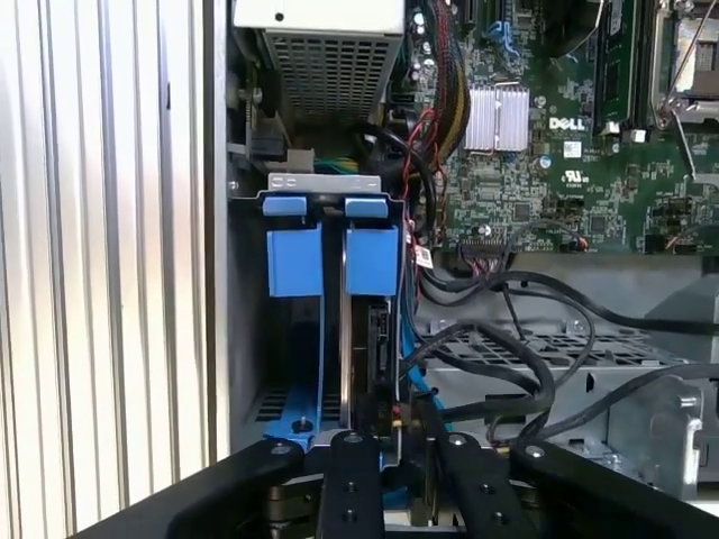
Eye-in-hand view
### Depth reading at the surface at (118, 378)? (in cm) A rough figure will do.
Looks like 32 cm.

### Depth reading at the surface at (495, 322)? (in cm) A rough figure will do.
Looks like 34 cm.

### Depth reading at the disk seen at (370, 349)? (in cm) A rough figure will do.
Looks like 19 cm.

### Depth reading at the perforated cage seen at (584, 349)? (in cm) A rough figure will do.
Looks like 26 cm.

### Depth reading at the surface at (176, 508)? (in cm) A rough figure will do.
Looks like 8 cm.

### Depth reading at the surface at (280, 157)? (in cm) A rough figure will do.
Looks like 19 cm.

